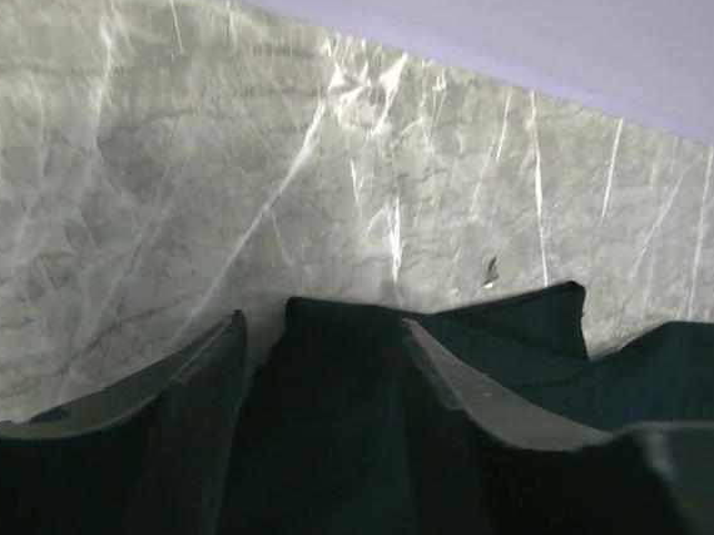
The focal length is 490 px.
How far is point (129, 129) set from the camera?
0.13 m

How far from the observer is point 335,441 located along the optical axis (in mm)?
169

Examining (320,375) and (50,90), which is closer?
(50,90)

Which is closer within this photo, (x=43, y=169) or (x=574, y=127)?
(x=43, y=169)

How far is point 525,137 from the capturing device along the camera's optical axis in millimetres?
243

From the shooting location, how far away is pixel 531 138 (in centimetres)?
24.6

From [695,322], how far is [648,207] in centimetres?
11.9

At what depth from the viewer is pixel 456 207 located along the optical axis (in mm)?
215

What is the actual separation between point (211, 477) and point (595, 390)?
239 mm

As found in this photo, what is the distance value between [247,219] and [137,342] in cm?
4.9

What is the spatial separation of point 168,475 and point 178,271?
7.2 cm

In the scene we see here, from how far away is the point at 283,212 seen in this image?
163mm

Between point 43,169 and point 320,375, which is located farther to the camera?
point 320,375

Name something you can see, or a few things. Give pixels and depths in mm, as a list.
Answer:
- black sleeve (355,430): 173 mm

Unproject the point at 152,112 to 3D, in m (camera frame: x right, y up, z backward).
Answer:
(-0.058, 0.044, -0.136)

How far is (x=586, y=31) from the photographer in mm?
202

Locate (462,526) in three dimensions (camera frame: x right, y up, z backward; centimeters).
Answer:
(1.5, -3.6, -6.9)

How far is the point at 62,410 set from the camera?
2.99 inches
